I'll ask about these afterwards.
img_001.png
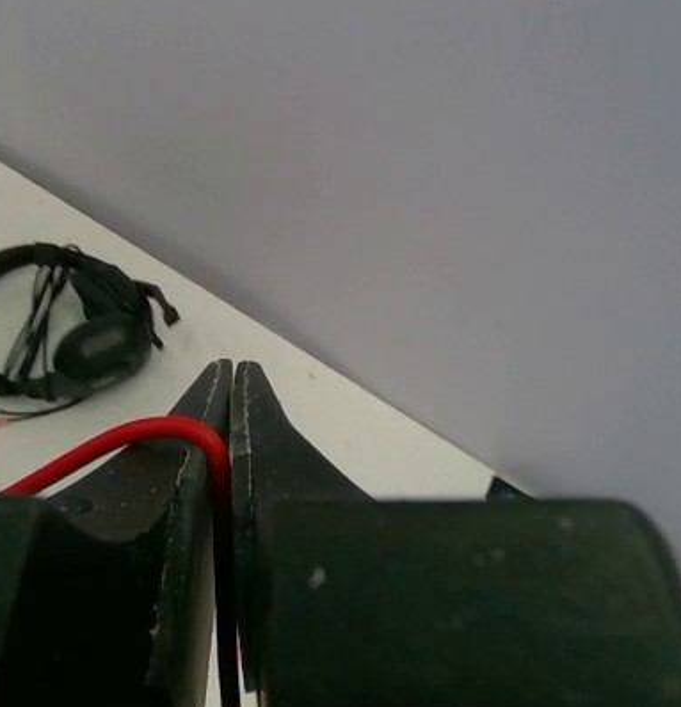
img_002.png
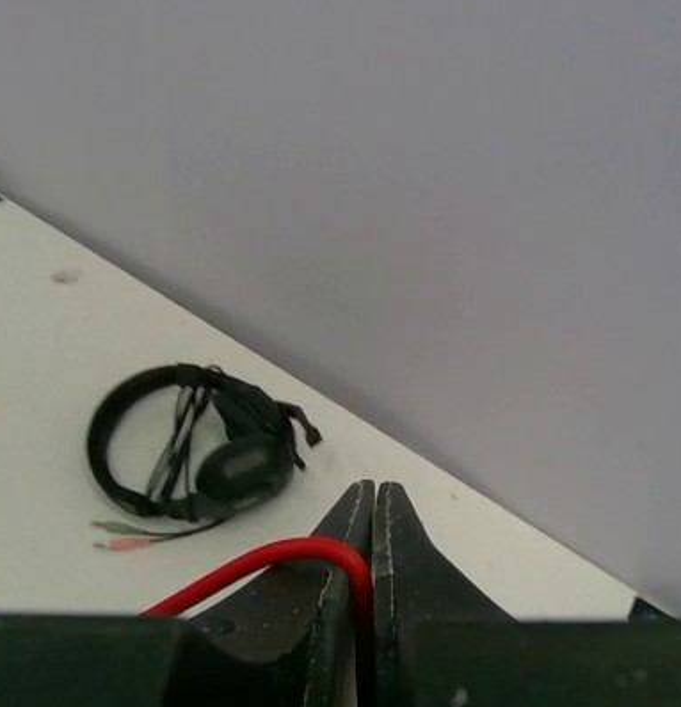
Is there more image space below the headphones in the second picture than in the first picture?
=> no
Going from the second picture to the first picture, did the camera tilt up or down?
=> down
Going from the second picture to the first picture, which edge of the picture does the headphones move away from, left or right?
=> right
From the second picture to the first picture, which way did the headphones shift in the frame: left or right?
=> left
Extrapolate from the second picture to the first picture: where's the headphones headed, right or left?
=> left
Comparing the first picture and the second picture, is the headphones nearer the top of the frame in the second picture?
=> no
